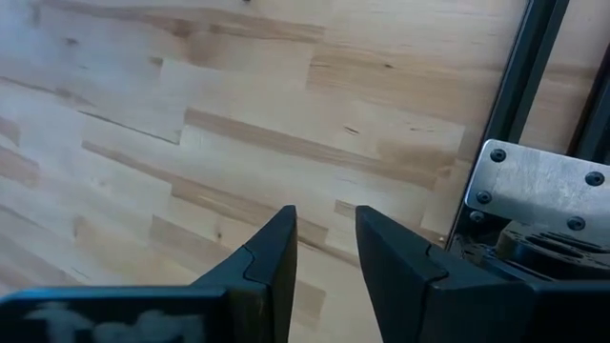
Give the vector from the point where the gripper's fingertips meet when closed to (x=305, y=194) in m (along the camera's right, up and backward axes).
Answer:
(-0.009, -0.004, -0.183)

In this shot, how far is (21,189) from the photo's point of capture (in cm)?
45.0

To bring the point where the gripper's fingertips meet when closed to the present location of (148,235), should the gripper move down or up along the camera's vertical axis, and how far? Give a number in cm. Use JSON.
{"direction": "down", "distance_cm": 5.9}

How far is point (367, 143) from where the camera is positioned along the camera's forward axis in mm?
269

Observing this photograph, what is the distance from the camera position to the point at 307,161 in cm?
28.9

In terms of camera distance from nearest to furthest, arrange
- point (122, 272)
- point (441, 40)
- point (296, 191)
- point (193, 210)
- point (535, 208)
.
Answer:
point (535, 208) < point (441, 40) < point (296, 191) < point (193, 210) < point (122, 272)

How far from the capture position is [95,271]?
1.329ft

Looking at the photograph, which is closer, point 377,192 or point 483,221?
point 483,221

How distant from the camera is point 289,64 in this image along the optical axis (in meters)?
0.29

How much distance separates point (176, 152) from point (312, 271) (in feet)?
0.64

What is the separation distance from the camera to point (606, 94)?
19.6 centimetres

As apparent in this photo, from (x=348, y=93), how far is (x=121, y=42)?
0.927ft

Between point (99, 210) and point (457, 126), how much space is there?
0.42m

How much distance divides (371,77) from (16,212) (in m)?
0.54

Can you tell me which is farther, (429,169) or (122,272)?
(122,272)

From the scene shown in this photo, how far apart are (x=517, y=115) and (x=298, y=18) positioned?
19.6 cm

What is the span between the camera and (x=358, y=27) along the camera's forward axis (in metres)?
0.27

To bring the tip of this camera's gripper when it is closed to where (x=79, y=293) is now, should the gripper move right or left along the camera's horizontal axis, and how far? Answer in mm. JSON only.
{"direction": "left", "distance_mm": 35}

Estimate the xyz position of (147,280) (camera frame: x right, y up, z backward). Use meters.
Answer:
(-0.189, -0.133, -0.373)

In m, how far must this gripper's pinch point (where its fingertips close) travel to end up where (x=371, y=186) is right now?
0.17

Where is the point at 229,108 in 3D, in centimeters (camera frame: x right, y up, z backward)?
(-7.6, 6.4, -31.6)

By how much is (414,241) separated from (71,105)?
473 mm

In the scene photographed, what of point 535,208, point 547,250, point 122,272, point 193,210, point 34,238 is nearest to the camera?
point 547,250

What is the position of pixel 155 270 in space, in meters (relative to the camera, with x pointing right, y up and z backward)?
(-0.176, -0.118, -0.367)

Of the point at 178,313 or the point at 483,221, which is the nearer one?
the point at 178,313

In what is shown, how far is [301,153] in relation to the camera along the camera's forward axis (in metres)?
0.29

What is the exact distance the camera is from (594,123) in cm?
19.9
